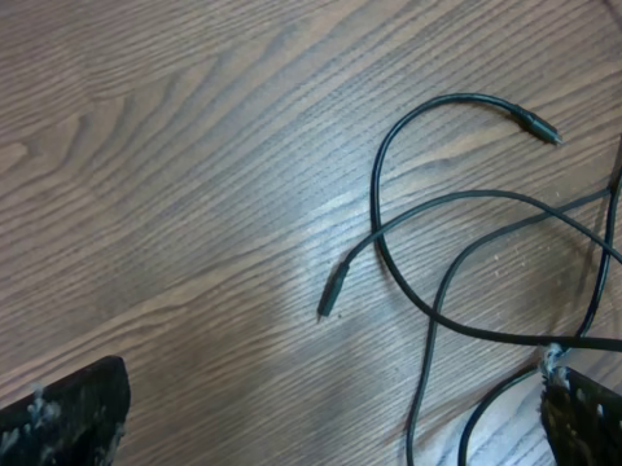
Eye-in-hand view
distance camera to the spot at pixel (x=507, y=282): 27.5 cm
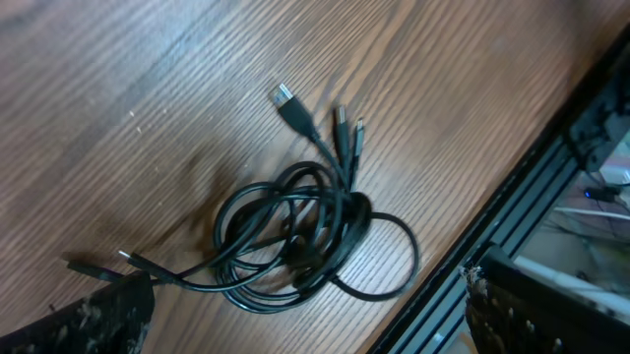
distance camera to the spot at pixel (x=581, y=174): 33.5 cm
